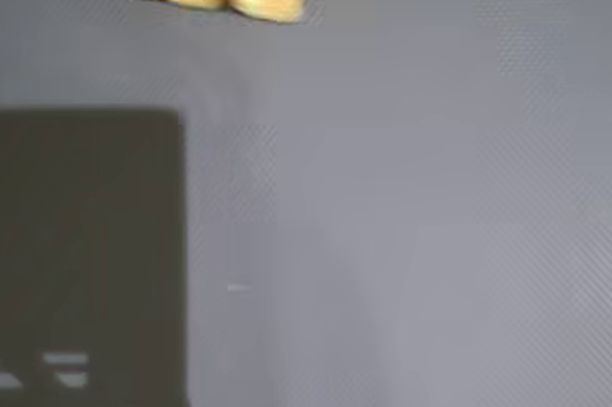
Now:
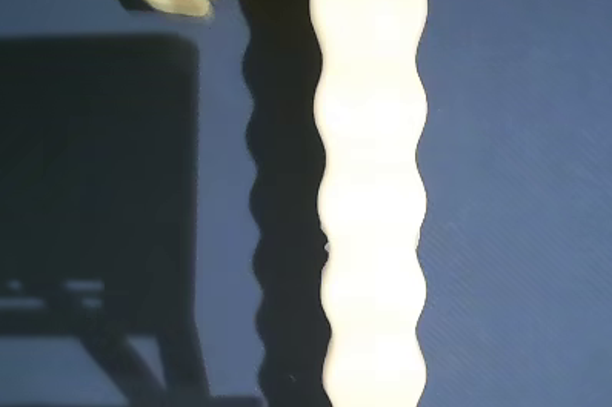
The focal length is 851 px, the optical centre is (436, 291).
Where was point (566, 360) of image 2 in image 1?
[550, 394]
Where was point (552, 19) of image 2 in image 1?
[558, 0]
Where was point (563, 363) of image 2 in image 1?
[546, 397]
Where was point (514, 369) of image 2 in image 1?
[487, 400]
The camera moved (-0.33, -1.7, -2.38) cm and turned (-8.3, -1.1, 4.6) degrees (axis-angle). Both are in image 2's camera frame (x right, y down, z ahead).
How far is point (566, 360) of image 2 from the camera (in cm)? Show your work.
In image 1: (550, 394)
Lens distortion: small
With the camera's turn undone = (550, 394) rotated by (8.3, 1.1, -4.6) degrees = (569, 260)
Disparity in y = 260 - 360 = -100 px
Pixels from centre = 260 - 291 = -31 px
Depth = (focal length * move down - pixels from centre * move ahead) / disparity = (851 * (-1.7) - (-31) * (-2.38)) / (-100) = (-1446.7 - 73.78) / (-100) = -1520.48 / (-100) = 15.2 cm
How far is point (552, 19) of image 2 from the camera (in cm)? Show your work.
In image 1: (558, 0)
Lens distortion: too large to triangulate
Depth by eye: about 14.0 cm
